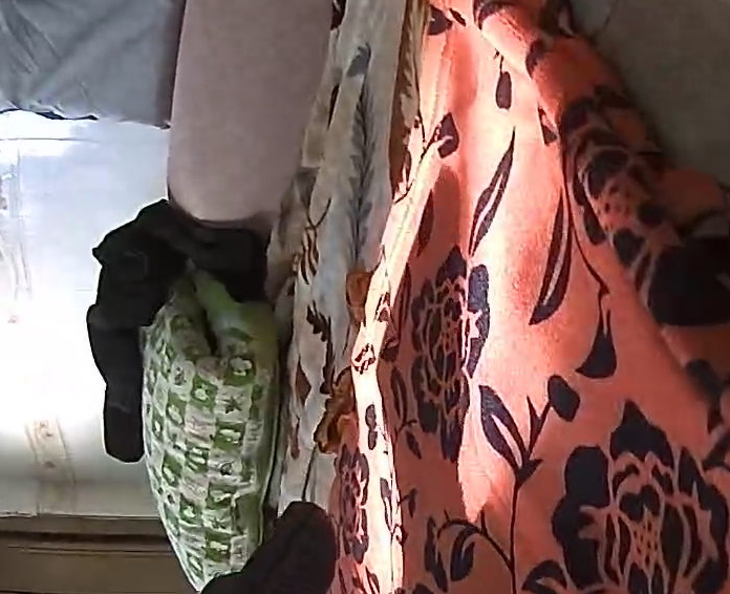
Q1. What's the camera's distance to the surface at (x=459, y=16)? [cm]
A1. 21.3

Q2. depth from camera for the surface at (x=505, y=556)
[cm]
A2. 17.1

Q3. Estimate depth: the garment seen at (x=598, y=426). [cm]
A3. 12.9

